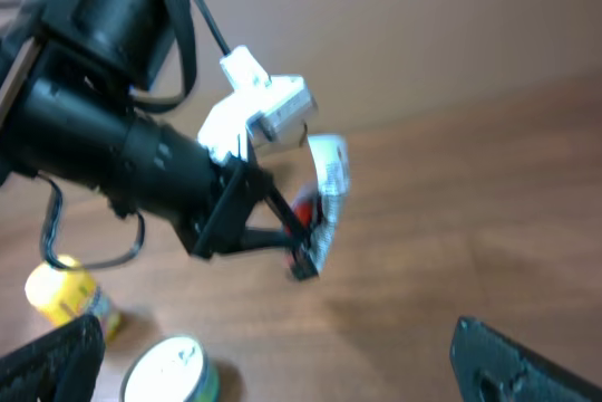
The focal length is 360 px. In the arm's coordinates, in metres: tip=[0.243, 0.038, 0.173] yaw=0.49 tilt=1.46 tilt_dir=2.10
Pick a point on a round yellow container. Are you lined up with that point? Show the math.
Round yellow container: pixel (64, 292)
Where the gripper would land, going straight down: below the picture
Offset right in the picture ≈ -0.258 m
Offset up in the picture ≈ 0.191 m
Picture right, in the arm's axes = (cos(yaw), sin(yaw)) = (cos(0.49), sin(0.49)) = (0.882, 0.471)
Picture up, in the arm's axes = (-sin(yaw), cos(yaw)) = (-0.471, 0.882)
Move = offset right × picture right + offset up × picture up = -0.258 × (0.882, 0.471) + 0.191 × (-0.471, 0.882) = (-0.318, 0.047) m
New position = tip + move = (0.243, 0.038) + (-0.318, 0.047) = (-0.075, 0.085) m
Distance to move = √((-0.318)² + 0.047²) = 0.321 m
Lined up (within 0.02 m)? 0.321 ≥ 0.02, so no
